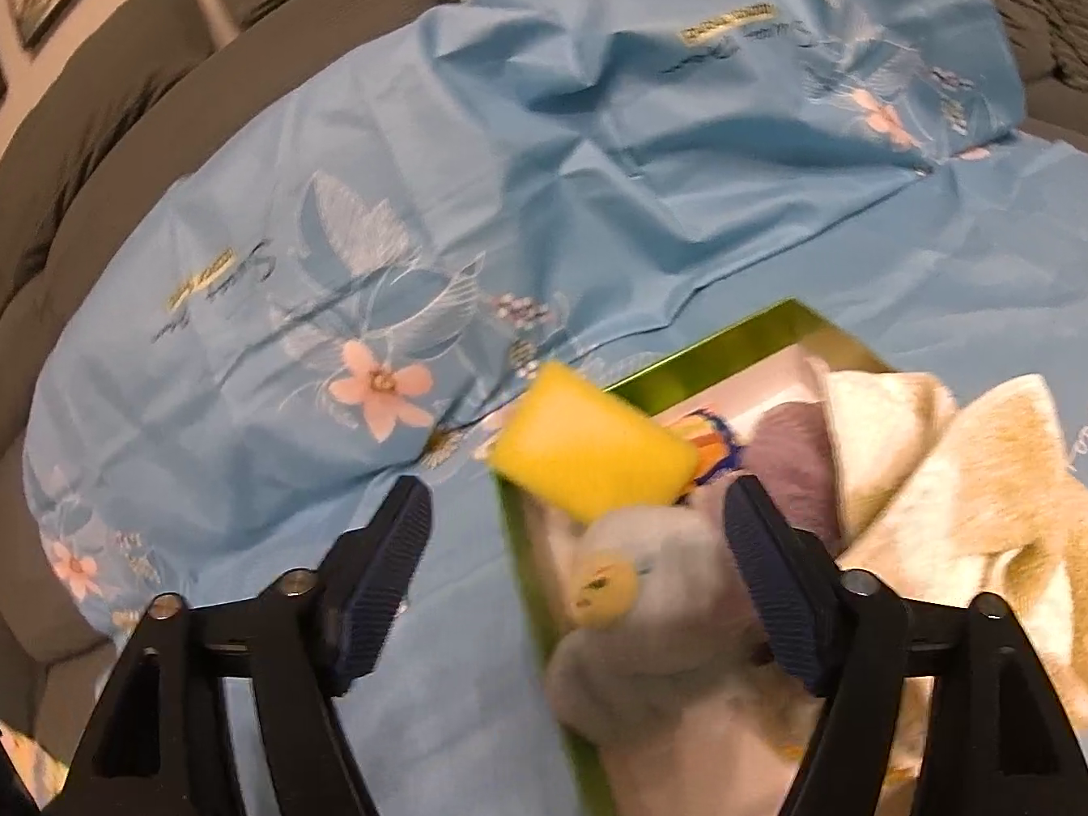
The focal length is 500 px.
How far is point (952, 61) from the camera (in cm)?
34.9
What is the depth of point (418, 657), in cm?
25.9
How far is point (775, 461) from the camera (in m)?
0.18
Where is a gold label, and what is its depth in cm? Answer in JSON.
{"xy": [729, 18], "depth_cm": 33.2}
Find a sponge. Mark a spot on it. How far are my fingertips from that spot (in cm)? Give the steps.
Where the fingertips would meet: at (582, 487), depth ≈ 12.9 cm
Sponge: at (592, 445), depth ≈ 23.3 cm
Forward = object depth − fingertip depth = 23.3 − 12.9 = 10.4 cm
Right of the fingertips ≈ 0.5 cm
Down from the fingertips ≈ 0.8 cm
Distance = √(forward² + right² + down²) = √(10.4² + 0.5² + 0.8²) = 10.4 cm
